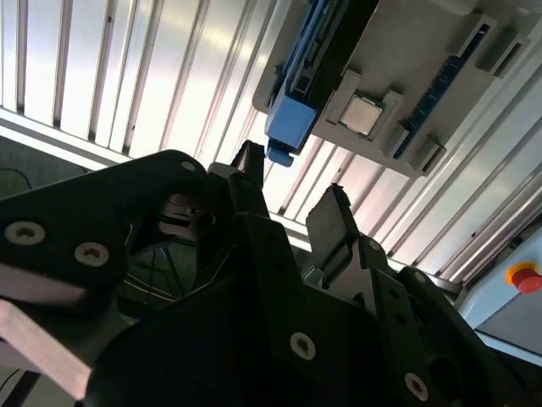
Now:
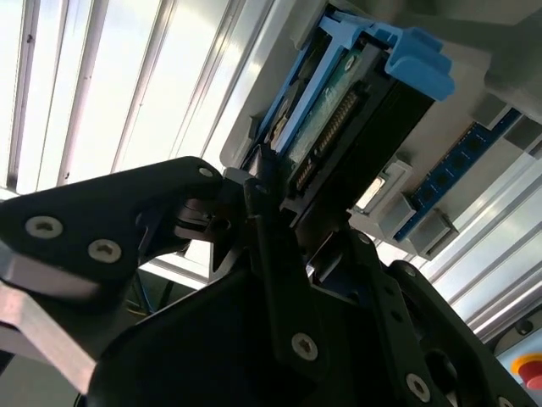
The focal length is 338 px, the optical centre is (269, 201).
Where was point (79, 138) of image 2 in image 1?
[143, 96]
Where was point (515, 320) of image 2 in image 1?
[510, 238]
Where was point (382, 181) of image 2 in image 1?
[380, 110]
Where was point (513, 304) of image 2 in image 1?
[508, 224]
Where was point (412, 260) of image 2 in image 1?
[413, 186]
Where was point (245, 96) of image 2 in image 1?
[268, 50]
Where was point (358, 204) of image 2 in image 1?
[361, 131]
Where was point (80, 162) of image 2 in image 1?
[143, 116]
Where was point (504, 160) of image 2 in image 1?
[479, 87]
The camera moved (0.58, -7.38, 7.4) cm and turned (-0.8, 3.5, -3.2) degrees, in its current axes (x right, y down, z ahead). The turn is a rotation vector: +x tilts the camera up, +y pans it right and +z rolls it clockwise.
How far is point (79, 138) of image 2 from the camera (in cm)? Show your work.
In image 1: (143, 96)
Lens distortion: small
Corrected for the turn = (143, 96) rotated by (0.8, -3.5, 3.2) degrees = (125, 80)
Shift in y = 80 - 138 = -58 px
Pixels from centre = 80 - 201 = -121 px
Depth = (focal length × move down - pixels from centre × move ahead) / shift = (338 × (-7.38) - (-121) × 7.4) / (-58) = (-2494.44 - (-895.4)) / (-58) = -1599.04 / (-58) = 27.6 cm
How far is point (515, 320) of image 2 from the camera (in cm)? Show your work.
In image 1: (510, 238)
Lens distortion: small
Corrected for the turn = (510, 238) rotated by (0.8, -3.5, 3.2) degrees = (478, 244)
Shift in y = 244 - 320 = -76 px
Pixels from centre = 244 - 201 = 43 px
Depth = (focal length × move down - pixels from centre × move ahead) / shift = (338 × (-7.38) - 43 × 7.4) / (-76) = (-2494.44 - 318.2) / (-76) = -2812.64 / (-76) = 37.0 cm
